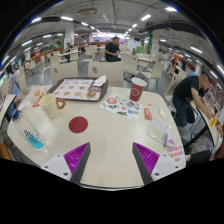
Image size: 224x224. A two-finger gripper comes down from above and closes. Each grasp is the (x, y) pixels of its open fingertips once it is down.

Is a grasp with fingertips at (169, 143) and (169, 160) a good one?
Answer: No

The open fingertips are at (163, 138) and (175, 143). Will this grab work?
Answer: Yes

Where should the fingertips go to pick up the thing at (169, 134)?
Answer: [[162, 143], [175, 147]]

